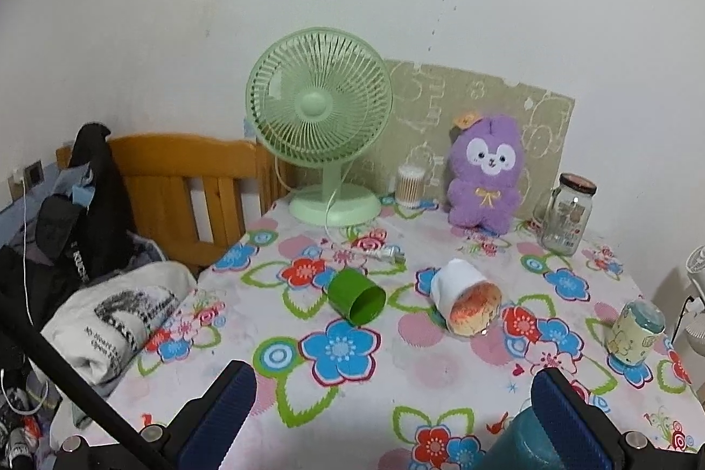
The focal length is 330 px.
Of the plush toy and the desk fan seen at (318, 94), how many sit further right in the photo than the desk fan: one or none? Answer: one
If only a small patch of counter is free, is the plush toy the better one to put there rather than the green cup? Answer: no
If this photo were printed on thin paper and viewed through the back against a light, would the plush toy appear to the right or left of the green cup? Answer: left
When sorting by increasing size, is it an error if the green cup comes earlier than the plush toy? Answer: no
